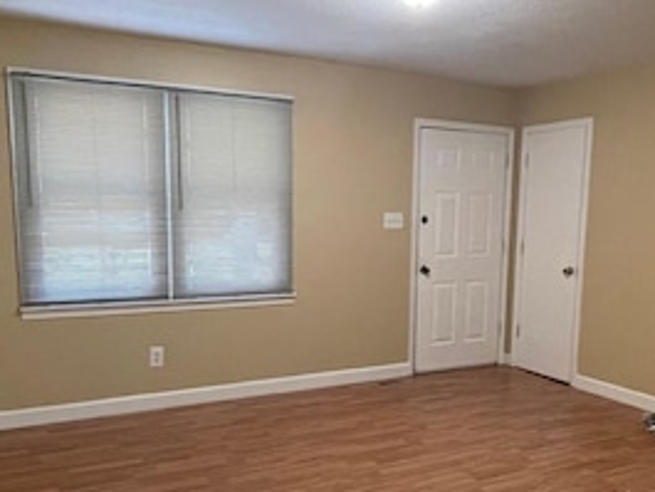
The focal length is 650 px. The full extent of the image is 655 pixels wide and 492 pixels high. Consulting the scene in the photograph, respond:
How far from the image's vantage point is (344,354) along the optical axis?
5.00m

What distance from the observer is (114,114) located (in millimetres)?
4211

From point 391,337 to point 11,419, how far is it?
273 cm

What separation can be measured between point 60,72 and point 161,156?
28.8 inches

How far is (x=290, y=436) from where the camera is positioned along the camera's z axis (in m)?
3.85

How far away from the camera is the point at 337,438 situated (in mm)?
3815

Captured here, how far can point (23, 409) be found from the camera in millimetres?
4011

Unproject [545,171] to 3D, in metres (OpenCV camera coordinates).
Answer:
(1.77, -0.57, 5.31)

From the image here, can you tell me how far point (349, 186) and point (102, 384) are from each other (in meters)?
2.21

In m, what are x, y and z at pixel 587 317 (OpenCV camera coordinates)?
(1.98, 0.56, 4.86)

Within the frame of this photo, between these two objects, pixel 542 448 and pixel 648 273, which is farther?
pixel 648 273

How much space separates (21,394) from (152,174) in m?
1.58

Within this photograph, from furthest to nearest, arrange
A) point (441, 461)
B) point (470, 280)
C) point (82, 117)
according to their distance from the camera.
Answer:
point (470, 280) → point (82, 117) → point (441, 461)

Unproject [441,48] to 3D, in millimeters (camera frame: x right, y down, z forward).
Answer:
(726, -1217, 4248)

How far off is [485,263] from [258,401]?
2.30 m

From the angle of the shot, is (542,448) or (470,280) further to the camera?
(470,280)

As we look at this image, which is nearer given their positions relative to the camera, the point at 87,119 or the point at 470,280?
the point at 87,119

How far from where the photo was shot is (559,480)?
10.5 ft

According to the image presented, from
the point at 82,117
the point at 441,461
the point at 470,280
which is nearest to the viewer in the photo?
the point at 441,461

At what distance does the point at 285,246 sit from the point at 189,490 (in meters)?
2.05

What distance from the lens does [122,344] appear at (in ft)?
14.0

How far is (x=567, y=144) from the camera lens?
5.10 meters

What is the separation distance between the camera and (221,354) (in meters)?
4.54
